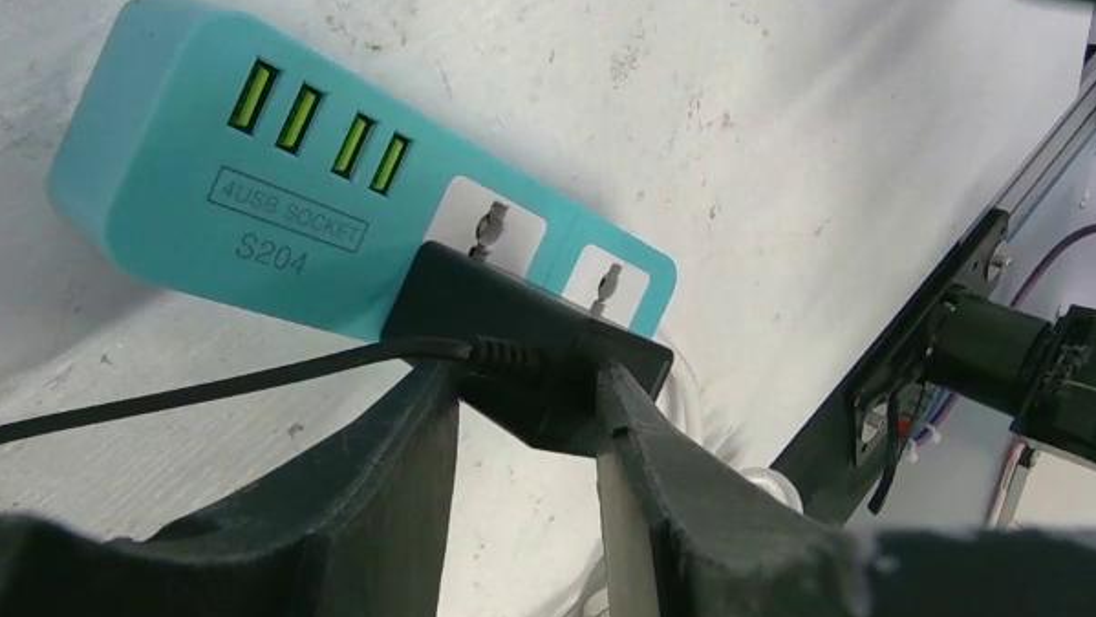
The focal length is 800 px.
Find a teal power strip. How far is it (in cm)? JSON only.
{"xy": [255, 182], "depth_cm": 14.0}
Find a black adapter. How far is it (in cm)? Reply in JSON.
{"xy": [465, 301], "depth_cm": 16.2}
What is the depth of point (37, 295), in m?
0.150
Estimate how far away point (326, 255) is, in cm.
15.4
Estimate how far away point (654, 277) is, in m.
0.228
